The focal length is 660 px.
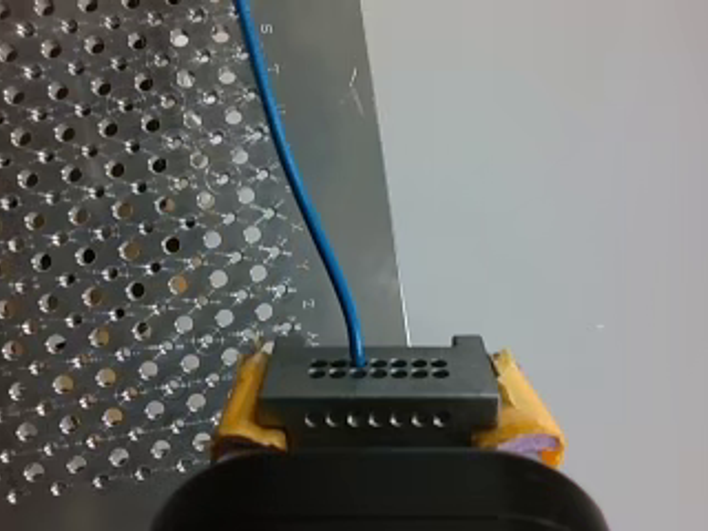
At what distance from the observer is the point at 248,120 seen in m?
0.337

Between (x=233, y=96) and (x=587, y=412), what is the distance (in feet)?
0.862

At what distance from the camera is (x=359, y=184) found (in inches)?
13.61

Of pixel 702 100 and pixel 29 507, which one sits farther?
pixel 702 100

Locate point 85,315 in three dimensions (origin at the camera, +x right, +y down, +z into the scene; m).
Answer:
(-0.130, 0.024, 0.327)

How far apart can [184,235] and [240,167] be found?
0.044m

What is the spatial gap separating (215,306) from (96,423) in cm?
8.0

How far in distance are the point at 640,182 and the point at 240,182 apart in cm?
22.5

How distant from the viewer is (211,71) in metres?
0.335

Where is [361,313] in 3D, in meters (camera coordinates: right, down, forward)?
(0.004, 0.025, 0.346)

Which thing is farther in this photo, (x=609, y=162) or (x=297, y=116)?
(x=609, y=162)

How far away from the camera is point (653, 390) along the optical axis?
1.270ft

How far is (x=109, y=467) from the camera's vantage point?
12.91 inches

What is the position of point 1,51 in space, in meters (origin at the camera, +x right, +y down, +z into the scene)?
(-0.166, -0.101, 0.322)

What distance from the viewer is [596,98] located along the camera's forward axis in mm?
374

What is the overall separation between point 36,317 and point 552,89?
11.51 inches

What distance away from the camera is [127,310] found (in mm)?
329

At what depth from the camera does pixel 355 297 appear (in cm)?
34.5

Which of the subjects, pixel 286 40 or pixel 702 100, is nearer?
pixel 286 40

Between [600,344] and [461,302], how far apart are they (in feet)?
0.283

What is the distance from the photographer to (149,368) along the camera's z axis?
0.331 meters
